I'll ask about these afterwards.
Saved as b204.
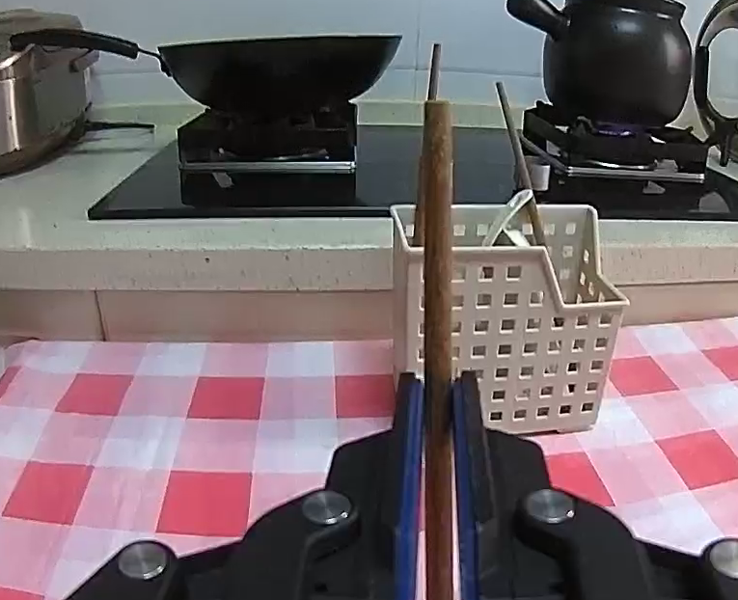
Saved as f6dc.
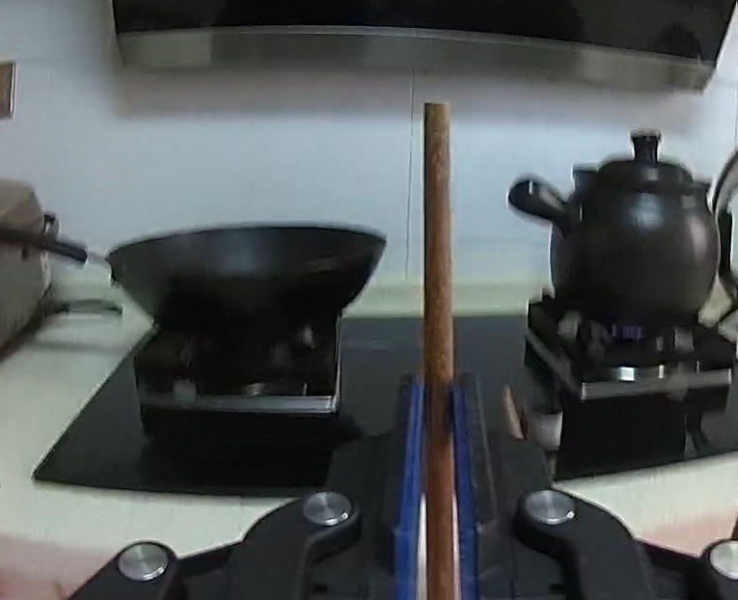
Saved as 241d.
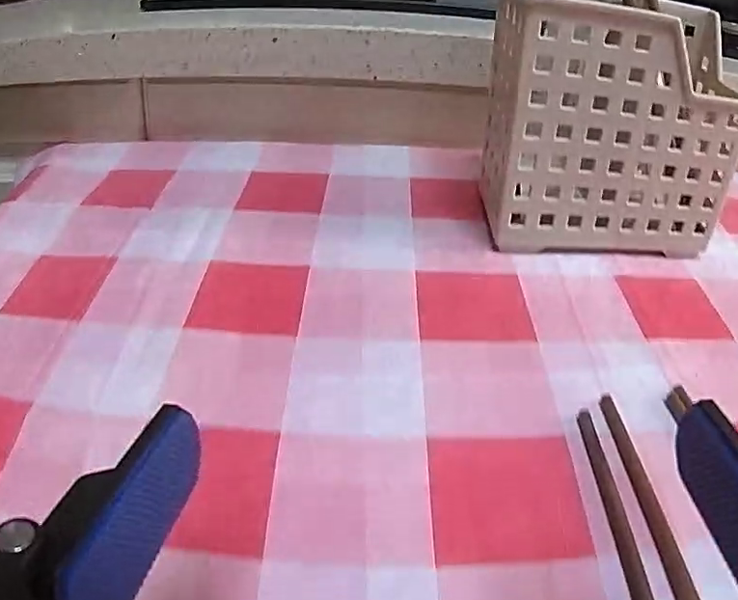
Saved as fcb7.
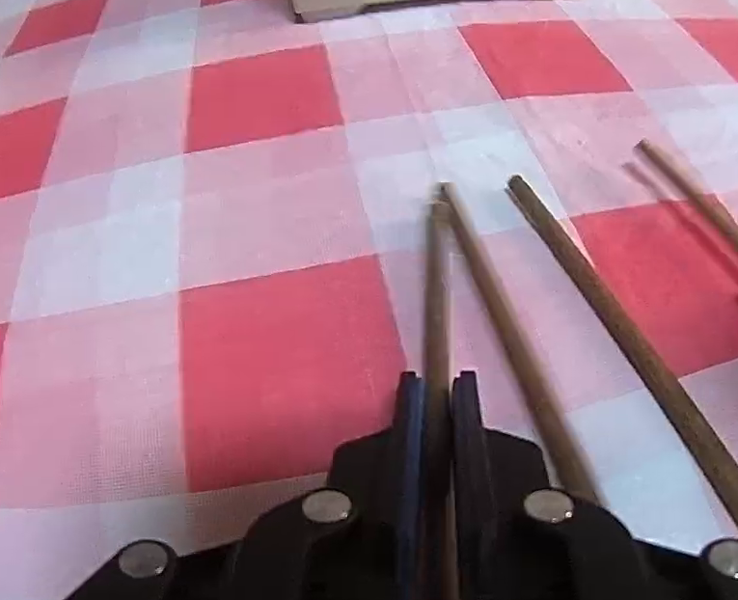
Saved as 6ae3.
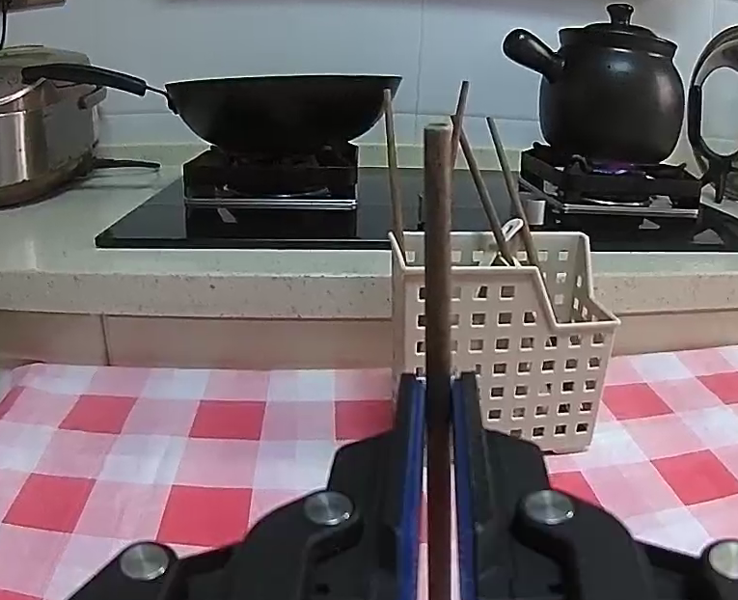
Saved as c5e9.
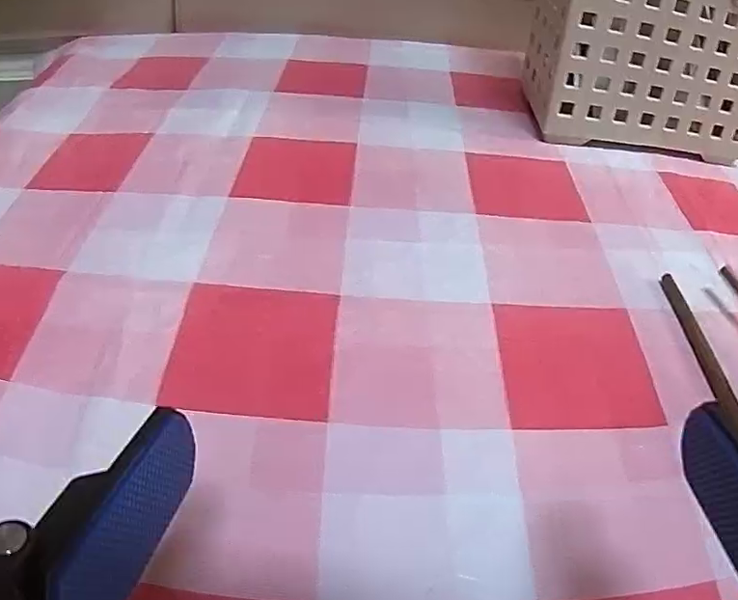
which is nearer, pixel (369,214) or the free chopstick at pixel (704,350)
The free chopstick at pixel (704,350)
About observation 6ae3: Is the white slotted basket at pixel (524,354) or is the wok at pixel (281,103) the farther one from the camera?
The wok
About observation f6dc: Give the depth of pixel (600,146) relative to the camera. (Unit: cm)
90.9 cm
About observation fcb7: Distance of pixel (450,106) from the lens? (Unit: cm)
19.9 cm
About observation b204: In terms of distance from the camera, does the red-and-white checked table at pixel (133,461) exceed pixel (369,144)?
No
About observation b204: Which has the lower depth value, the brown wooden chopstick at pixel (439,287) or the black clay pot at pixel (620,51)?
The brown wooden chopstick
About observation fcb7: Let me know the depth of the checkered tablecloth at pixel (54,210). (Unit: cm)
18.0 cm
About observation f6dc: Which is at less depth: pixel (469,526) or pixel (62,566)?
Pixel (469,526)
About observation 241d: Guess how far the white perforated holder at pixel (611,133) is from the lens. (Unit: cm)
28.5 cm
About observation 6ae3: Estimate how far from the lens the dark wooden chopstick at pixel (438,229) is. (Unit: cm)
11.6 cm
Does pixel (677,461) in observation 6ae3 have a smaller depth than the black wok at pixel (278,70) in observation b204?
Yes
